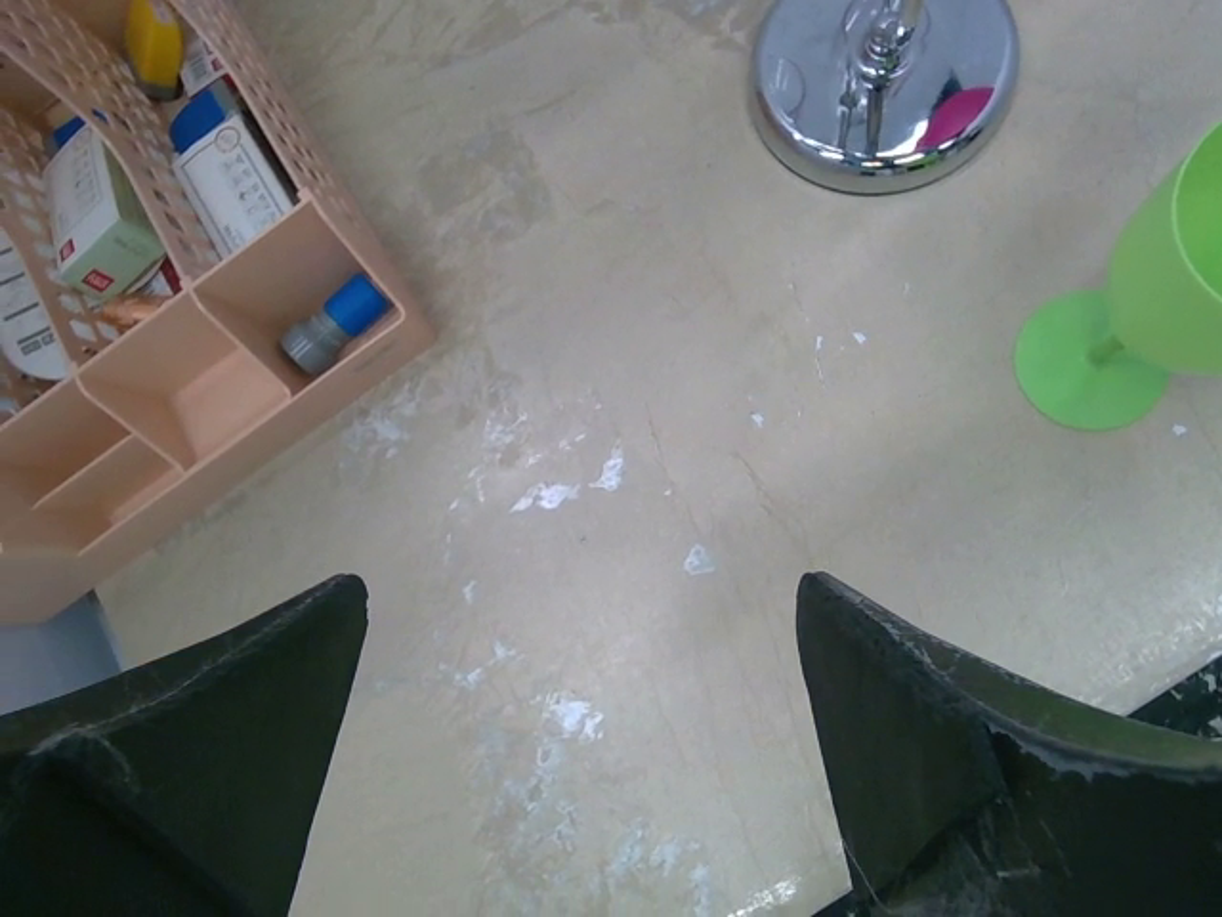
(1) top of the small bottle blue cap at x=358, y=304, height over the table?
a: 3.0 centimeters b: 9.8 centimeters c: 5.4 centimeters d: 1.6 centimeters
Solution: a
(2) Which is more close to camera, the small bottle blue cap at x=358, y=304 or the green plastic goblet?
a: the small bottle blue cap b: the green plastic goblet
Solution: b
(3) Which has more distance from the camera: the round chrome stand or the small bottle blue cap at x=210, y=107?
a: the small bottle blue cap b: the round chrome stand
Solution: a
